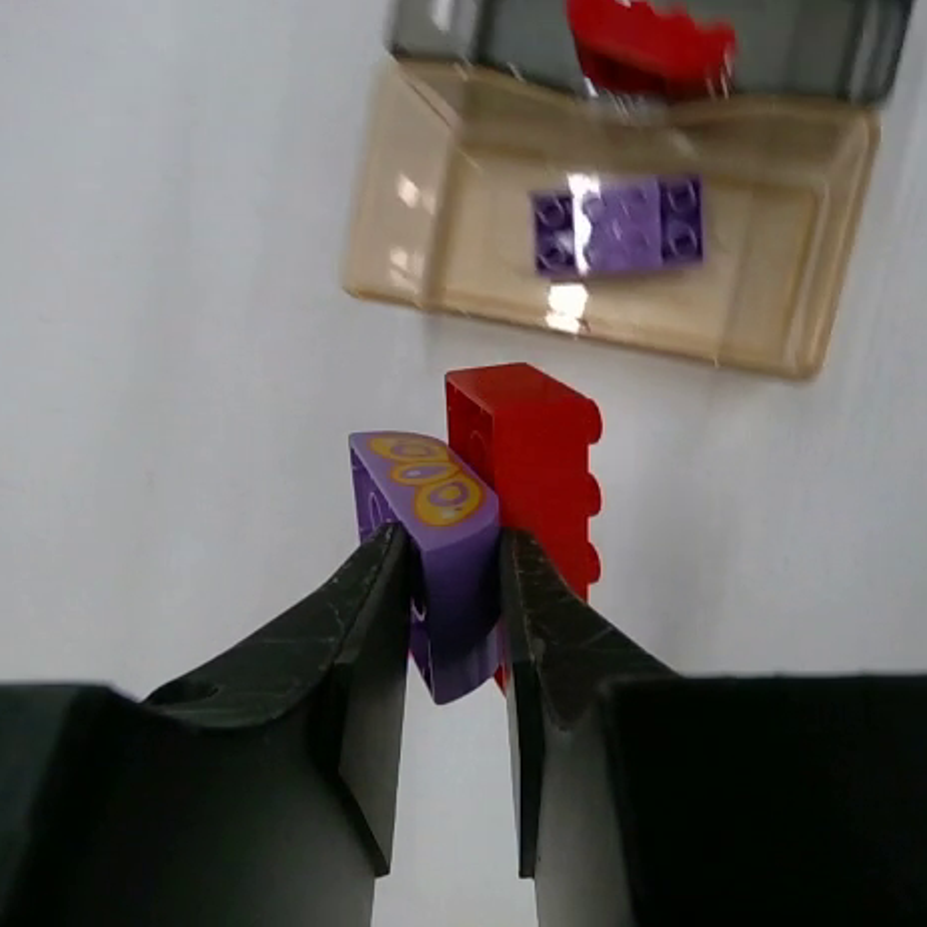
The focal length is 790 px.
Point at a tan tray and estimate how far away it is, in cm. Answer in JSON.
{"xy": [463, 141], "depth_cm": 31.9}
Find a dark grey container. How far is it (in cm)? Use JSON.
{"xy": [819, 27], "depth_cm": 28.1}
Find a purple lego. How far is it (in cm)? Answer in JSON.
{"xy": [413, 485], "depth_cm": 14.8}
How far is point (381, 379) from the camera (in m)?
0.340
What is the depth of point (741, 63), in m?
0.289
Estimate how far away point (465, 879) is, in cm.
34.4
